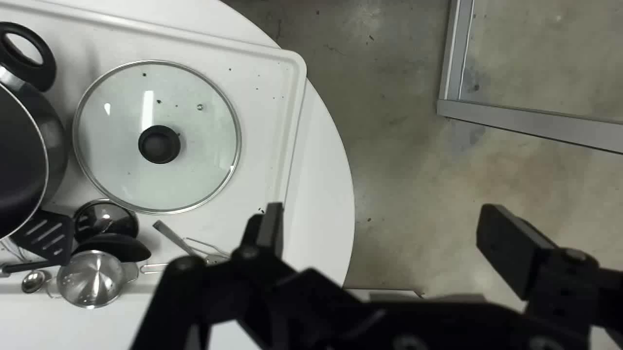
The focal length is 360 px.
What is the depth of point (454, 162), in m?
1.440
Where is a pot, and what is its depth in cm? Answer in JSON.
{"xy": [22, 160], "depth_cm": 52.2}
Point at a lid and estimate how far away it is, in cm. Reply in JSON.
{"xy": [200, 160], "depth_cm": 58.3}
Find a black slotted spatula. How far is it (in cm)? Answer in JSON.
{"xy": [46, 236], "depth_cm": 51.0}
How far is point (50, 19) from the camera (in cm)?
48.8
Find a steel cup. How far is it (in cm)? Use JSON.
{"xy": [92, 279], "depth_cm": 53.7}
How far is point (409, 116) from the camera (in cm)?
134.3
